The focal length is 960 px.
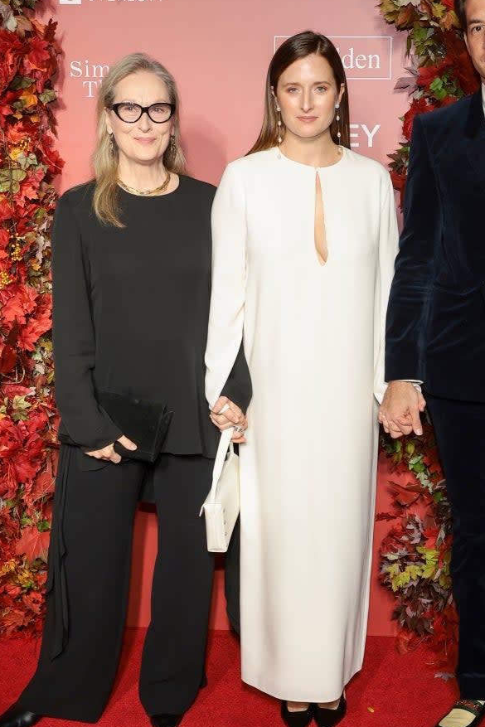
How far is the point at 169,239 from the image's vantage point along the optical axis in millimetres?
2671

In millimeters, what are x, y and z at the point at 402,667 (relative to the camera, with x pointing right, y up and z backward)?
(532, -1013, -3145)

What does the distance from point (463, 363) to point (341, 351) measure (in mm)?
330

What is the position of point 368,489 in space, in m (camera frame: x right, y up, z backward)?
(0.36, -0.36, -2.72)

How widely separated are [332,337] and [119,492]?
0.77 meters

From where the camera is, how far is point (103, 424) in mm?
2653

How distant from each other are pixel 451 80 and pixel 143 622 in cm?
213

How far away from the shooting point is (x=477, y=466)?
2.62 metres

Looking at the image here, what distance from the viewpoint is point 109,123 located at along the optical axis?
8.78ft

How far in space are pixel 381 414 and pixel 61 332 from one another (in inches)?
36.1

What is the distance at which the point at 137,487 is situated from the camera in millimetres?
2811

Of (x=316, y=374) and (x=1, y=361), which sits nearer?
(x=316, y=374)

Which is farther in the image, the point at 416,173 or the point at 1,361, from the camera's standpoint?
the point at 1,361

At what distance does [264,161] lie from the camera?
2566 mm

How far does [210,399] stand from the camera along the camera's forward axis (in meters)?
2.64

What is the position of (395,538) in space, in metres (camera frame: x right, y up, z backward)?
(0.52, -0.59, -3.20)

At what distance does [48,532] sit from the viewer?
133 inches

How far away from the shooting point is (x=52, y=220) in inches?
123

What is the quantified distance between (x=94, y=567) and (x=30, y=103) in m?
1.47

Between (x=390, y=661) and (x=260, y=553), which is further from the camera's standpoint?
(x=390, y=661)

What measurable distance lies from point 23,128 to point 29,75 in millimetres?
171
